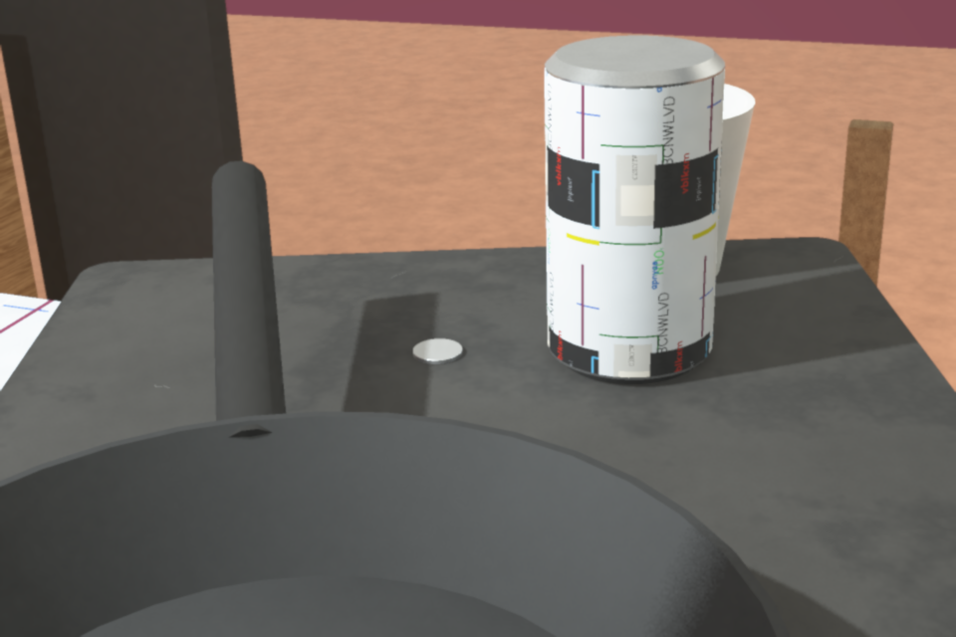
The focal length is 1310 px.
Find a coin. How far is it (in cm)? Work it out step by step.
Pixel: (437, 351)
Endpoints: (413, 351), (461, 351)
Apparent size = 461 − 413 = 48 px
Actual size ≈ 1.9 cm
Distance = focal length × actual size / apparent size = 1310 × 1.9 / 48 = 51.9 cm
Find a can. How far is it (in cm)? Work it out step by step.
Pixel: (632, 205)
Endpoints: (634, 36), (634, 383)
Apparent size = 383 − 36 = 347 px
Actual size ≈ 13.2 cm
Distance = focal length × actual size / apparent size = 1310 × 13.2 / 347 = 49.8 cm
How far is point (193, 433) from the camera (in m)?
0.392
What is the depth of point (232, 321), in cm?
44.1
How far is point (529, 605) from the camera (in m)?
0.370
